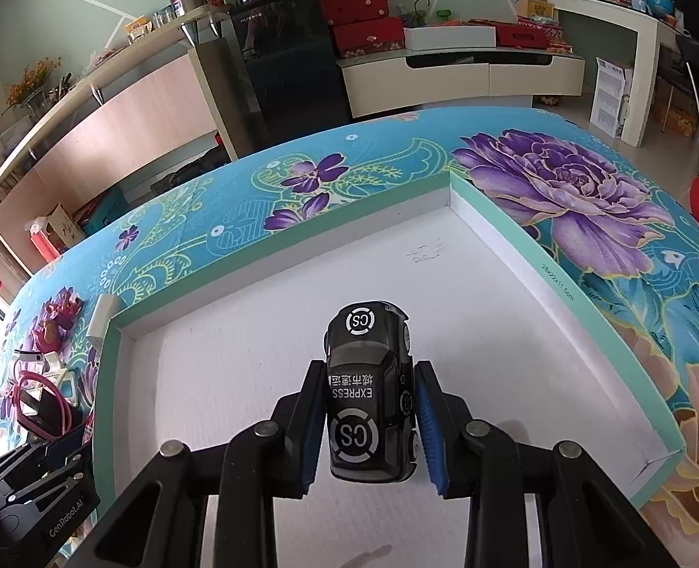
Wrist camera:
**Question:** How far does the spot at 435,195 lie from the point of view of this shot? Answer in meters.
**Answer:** 0.224 meters

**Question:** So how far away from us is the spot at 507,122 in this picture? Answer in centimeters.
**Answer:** 30.4 centimeters

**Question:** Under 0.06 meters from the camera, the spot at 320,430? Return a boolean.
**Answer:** false

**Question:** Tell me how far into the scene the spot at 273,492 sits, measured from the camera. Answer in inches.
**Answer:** 2.6 inches

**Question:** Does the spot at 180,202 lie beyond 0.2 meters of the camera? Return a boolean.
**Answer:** true

